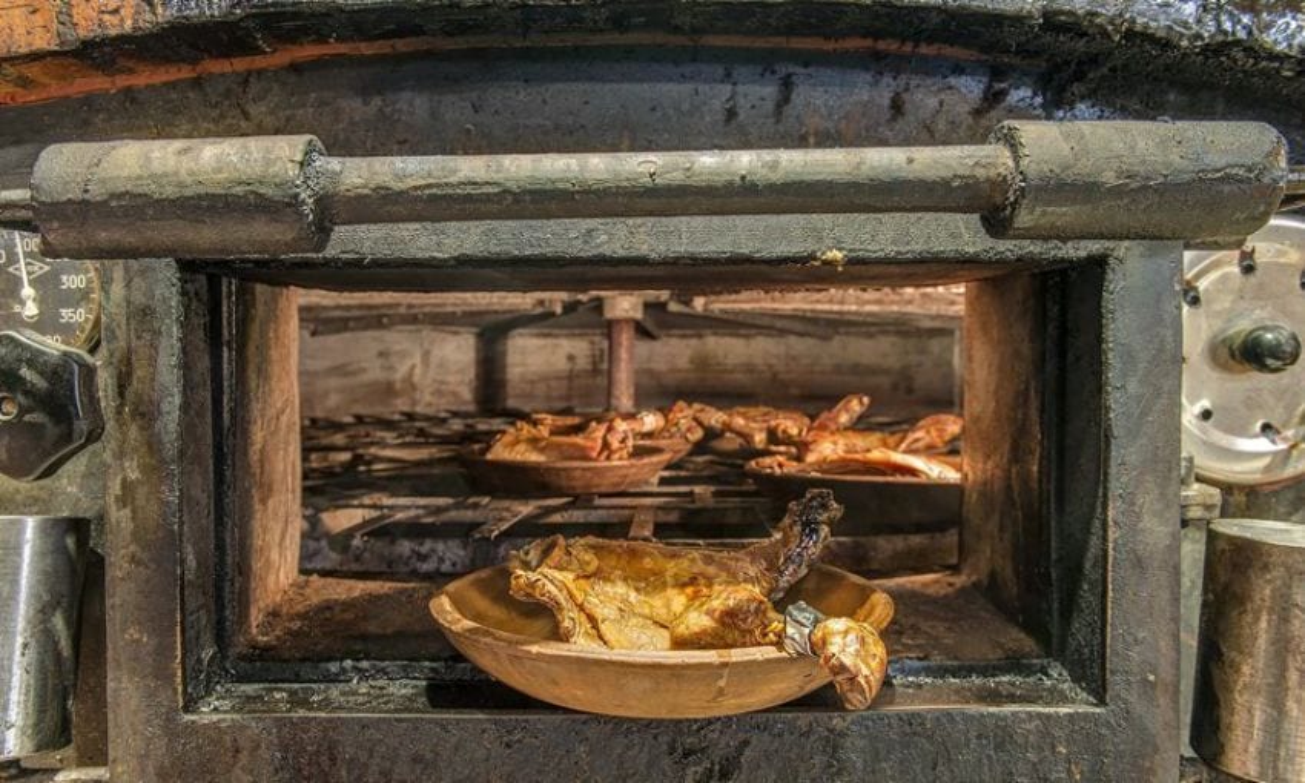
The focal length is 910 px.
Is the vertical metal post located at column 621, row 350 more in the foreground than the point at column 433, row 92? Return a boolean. False
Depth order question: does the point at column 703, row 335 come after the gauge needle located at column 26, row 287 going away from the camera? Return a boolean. True
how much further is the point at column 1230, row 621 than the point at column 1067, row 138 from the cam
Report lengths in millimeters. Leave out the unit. 170
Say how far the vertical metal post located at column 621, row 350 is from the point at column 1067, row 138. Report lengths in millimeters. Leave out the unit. 1015
